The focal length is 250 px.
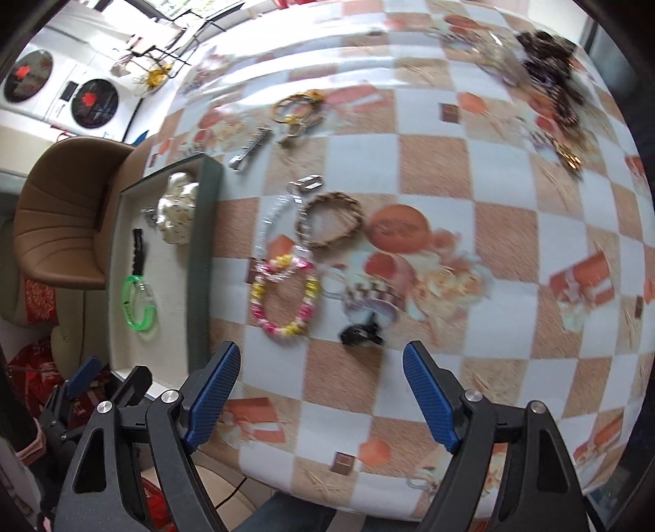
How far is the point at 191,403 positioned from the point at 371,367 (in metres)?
0.157

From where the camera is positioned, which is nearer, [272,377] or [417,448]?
[417,448]

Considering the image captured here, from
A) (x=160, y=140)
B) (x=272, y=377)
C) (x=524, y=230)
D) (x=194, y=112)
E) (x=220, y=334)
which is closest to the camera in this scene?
(x=524, y=230)

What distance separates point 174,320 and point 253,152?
0.217m

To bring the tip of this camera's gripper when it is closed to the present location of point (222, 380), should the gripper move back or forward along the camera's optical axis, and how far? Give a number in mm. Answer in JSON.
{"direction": "back", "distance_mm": 37}

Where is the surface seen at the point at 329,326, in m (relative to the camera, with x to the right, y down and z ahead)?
(0.007, 0.040, 0.210)

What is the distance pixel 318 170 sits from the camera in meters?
0.221

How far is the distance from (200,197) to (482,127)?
0.292 metres

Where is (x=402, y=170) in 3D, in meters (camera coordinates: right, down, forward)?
(0.071, -0.094, 0.196)

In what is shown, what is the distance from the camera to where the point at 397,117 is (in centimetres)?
19.9

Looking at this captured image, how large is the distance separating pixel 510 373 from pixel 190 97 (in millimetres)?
571

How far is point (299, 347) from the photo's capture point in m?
0.218

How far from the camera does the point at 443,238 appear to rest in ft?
0.602

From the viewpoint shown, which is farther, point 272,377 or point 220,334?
point 220,334

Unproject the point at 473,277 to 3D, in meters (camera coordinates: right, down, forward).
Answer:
(0.121, -0.002, 0.174)

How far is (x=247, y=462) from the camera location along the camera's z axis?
0.224 m

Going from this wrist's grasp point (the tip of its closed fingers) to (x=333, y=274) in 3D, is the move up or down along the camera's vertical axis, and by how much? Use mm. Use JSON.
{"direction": "up", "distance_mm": 40}

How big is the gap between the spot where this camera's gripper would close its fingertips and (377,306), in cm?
8.3

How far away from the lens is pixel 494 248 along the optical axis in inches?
6.64

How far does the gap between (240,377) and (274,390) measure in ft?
0.132

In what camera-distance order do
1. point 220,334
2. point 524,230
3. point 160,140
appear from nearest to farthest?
1. point 524,230
2. point 220,334
3. point 160,140

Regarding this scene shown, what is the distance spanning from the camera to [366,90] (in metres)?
0.210

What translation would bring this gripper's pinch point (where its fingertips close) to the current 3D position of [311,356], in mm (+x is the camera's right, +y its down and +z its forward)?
(-9, 31, 85)

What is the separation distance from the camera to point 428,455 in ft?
0.561

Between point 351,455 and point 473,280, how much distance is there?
0.620ft

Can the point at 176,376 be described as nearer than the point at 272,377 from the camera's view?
No

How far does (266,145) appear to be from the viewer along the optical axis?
0.243 metres
